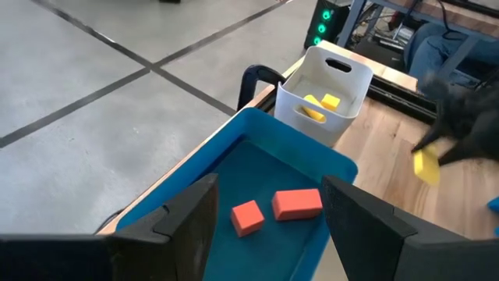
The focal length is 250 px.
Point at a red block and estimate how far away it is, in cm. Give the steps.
Pixel: (297, 205)
Endpoints: (295, 189), (298, 218)
Apparent size = sqrt((298 - 295)**2 + (218 - 189)**2) = 29 px
Actual size ~ 3.8 cm
Distance = focal length * actual size / apparent size = 250 * 3.8 / 29 = 32.8 cm
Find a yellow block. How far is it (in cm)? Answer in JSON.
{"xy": [313, 113], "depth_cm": 41.6}
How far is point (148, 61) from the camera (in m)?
1.992
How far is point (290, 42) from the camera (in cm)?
254.6
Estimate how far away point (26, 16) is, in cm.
218.5
